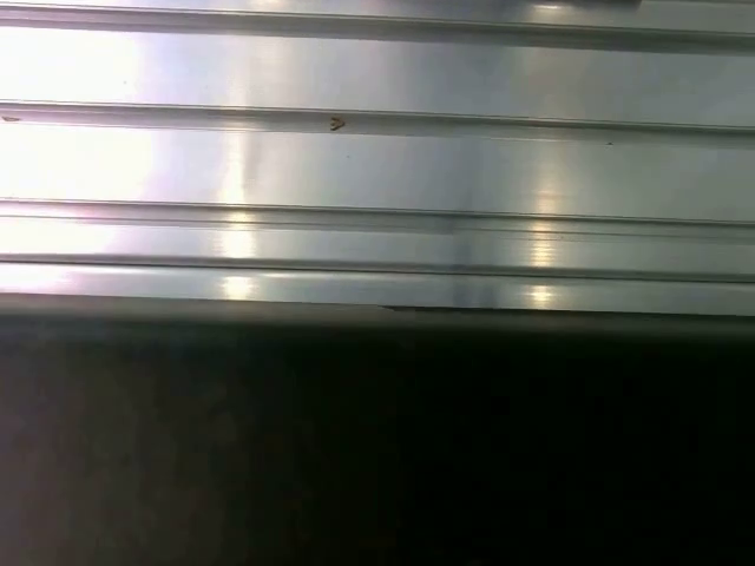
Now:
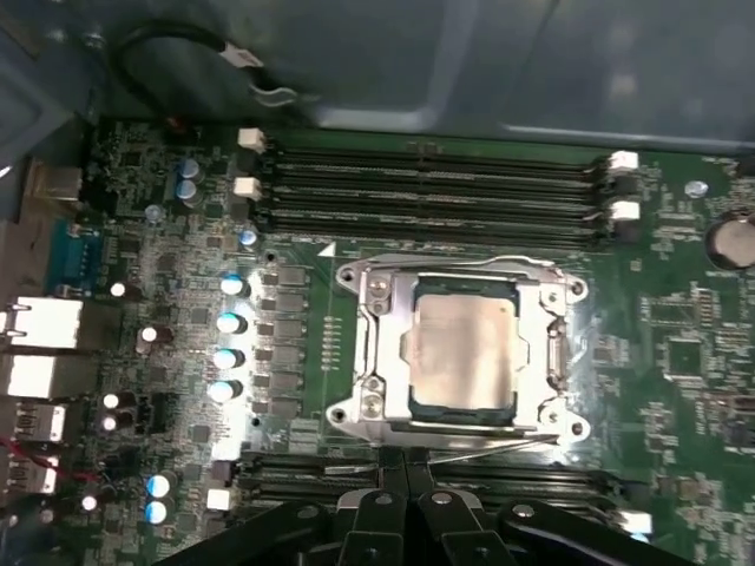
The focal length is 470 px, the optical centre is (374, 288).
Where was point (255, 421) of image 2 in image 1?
out of view
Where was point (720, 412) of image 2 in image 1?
out of view
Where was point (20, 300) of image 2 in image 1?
out of view
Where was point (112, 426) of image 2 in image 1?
out of view
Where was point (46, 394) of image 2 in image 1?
out of view
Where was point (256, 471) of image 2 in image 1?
out of view
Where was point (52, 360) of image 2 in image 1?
out of view
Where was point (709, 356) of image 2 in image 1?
out of view
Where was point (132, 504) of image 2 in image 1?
out of view
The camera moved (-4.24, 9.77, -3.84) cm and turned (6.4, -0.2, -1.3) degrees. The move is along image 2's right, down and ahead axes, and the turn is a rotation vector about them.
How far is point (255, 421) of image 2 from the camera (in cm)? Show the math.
In image 1: out of view, so can't triangulate
Estimated depth ~ 18.2 cm
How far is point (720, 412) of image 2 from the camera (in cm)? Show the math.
In image 1: out of view, so can't triangulate
Estimated depth ~ 18.6 cm
